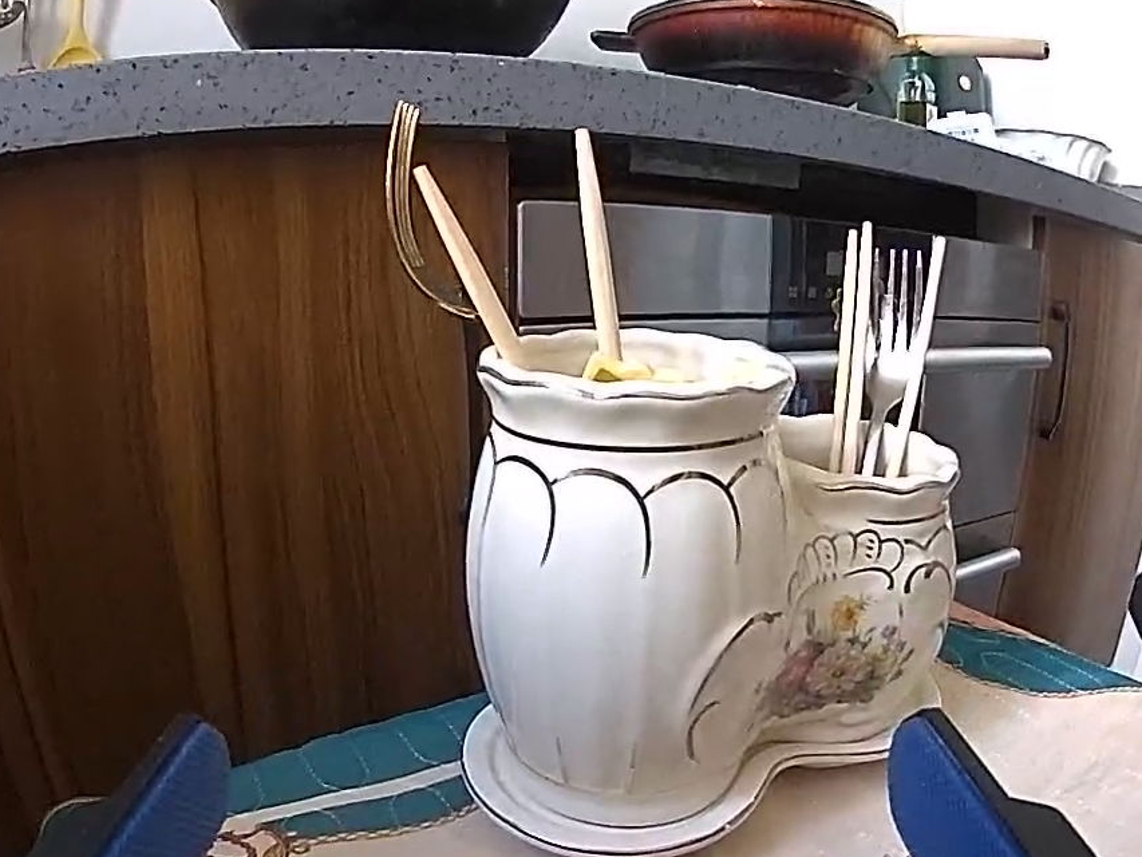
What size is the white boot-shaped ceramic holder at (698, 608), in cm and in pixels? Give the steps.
Real size ≈ 15.1 cm
Edges: (696, 848), (721, 340)
Size in the image = sqrt((721 - 696)^2 + (848 - 340)^2) = 509 px
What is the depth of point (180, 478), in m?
0.43
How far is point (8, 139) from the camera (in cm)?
31.7
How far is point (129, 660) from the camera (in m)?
0.45
